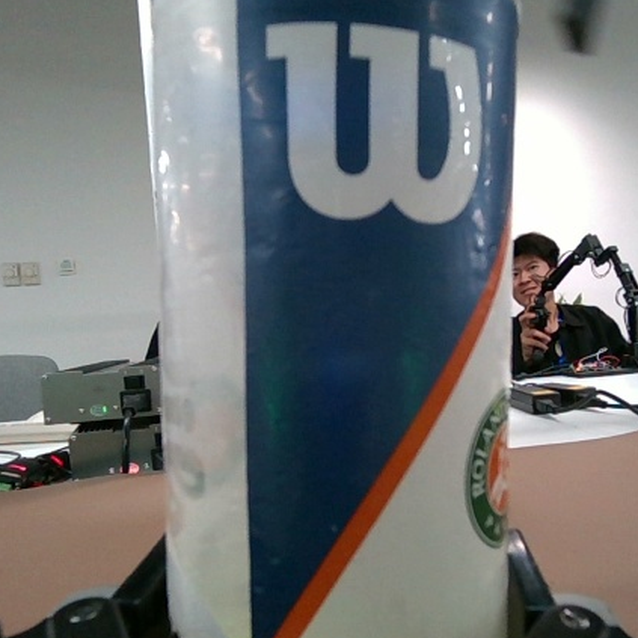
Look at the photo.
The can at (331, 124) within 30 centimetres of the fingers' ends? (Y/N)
Y
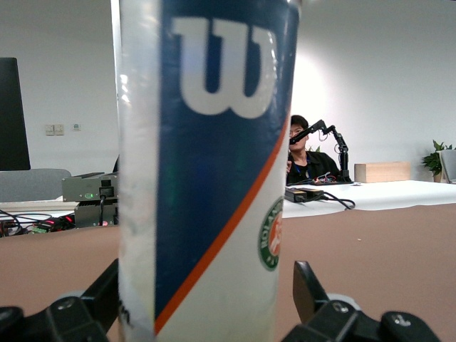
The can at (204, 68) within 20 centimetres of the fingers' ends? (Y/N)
Y
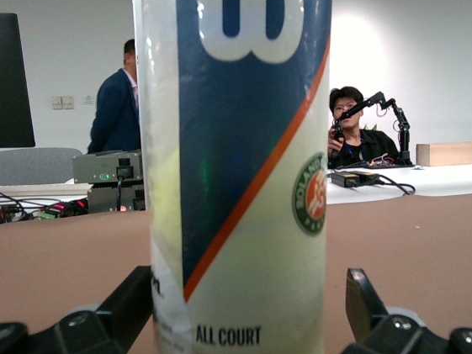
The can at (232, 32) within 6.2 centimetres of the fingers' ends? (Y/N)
N
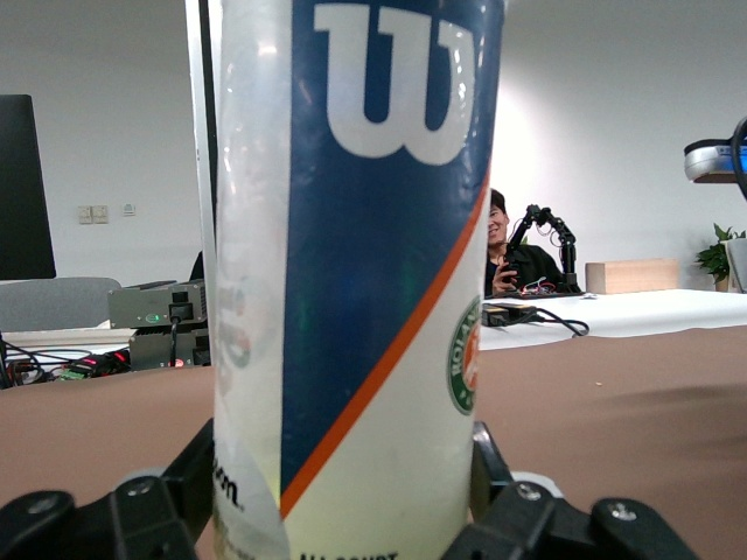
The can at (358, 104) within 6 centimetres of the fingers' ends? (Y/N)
N
